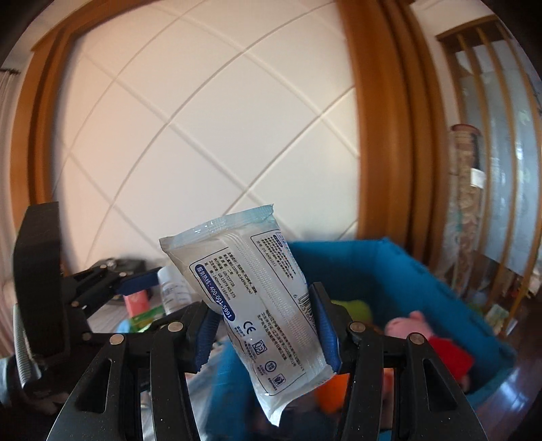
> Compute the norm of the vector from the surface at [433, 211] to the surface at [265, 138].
0.783 m
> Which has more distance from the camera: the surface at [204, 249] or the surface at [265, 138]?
the surface at [265, 138]
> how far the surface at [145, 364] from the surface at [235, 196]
0.727 m
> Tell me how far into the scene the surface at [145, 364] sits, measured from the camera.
0.061 m
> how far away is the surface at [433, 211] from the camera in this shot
0.707 m
